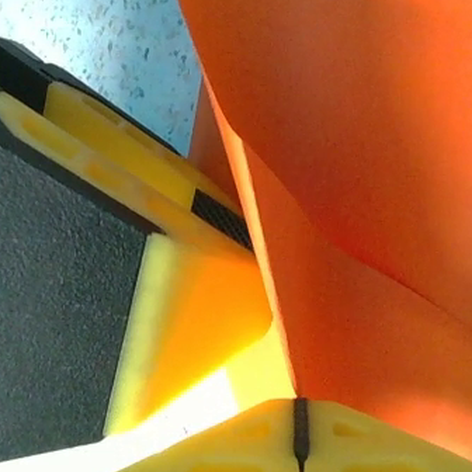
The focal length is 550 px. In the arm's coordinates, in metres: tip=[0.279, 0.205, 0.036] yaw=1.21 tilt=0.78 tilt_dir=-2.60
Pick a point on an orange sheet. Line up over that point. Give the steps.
Orange sheet: at (395, 37)
Going straight down, the gripper lands at: (366, 399)
Error right in the image ≈ 0.004 m
Error up in the image ≈ 0.072 m
Image right, in the arm's axes = (cos(yaw), sin(yaw)) = (cos(1.21), sin(1.21)) = (0.353, 0.936)
Image up, in the arm's axes = (-sin(yaw), cos(yaw)) = (-0.936, 0.353)
Move = error right * image right + error up * image up = 0.004 * (0.353, 0.936) + 0.072 * (-0.936, 0.353) = (-0.066, 0.029) m
New position = tip + move = (0.279, 0.205) + (-0.066, 0.029) = (0.213, 0.234) m
Length of the move = sqrt((-0.066)^2 + 0.029^2) = 0.072 m
Lined up to begin with (within 0.02 m)? 0.072 >= 0.02, so no
